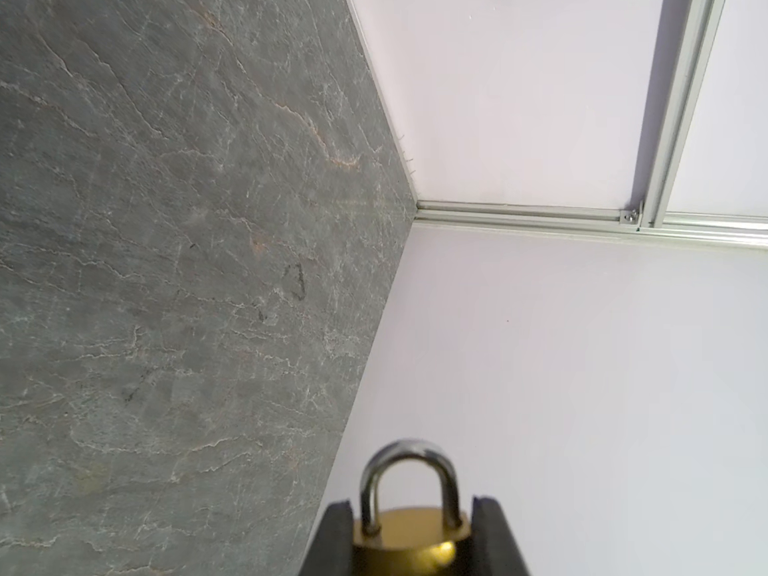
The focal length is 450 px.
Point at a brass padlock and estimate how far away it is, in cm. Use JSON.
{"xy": [409, 573], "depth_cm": 7.3}
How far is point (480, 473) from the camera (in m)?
0.623
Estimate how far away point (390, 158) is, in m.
0.690
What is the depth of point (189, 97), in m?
0.347
